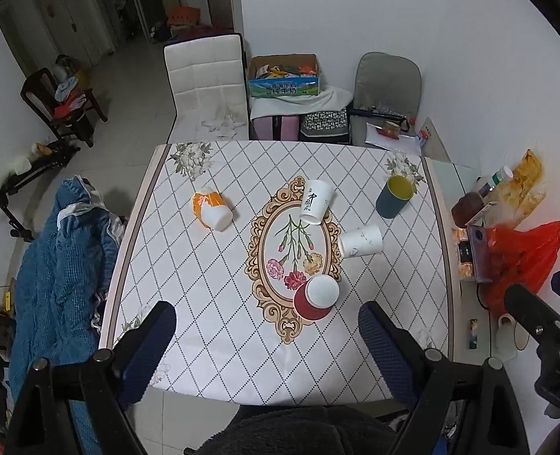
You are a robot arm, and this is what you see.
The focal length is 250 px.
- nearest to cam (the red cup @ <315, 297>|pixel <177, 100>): red cup @ <315, 297>
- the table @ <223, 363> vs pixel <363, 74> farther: pixel <363, 74>
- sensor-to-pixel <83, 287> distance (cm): 76.2
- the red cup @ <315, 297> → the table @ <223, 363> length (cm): 24.7
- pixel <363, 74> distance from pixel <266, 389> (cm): 144.3
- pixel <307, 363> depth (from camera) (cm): 46.2
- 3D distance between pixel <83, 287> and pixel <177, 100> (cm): 107.2
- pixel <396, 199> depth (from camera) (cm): 53.3
